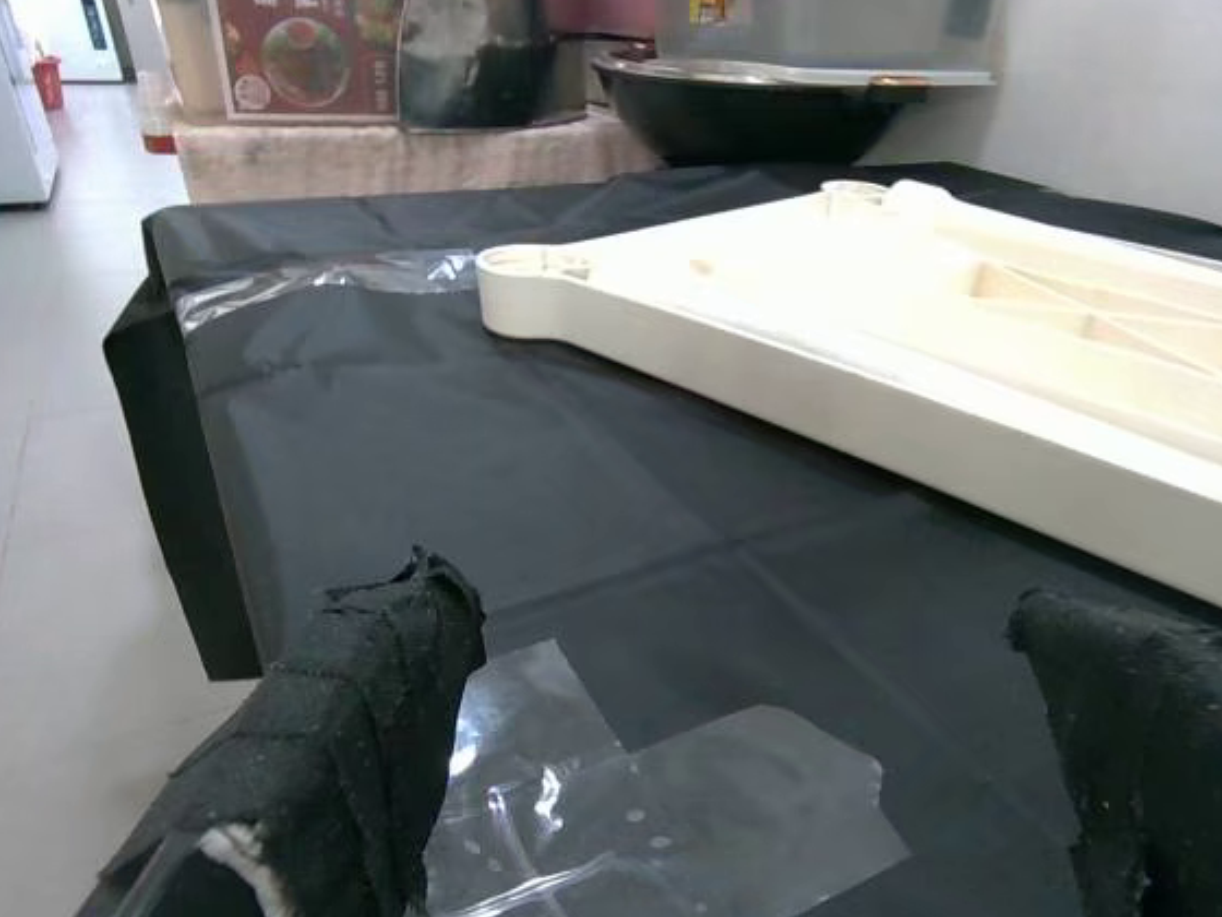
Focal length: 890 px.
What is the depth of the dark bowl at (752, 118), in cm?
87.0
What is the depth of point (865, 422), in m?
0.347
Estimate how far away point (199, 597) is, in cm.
80.2
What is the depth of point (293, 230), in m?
0.576
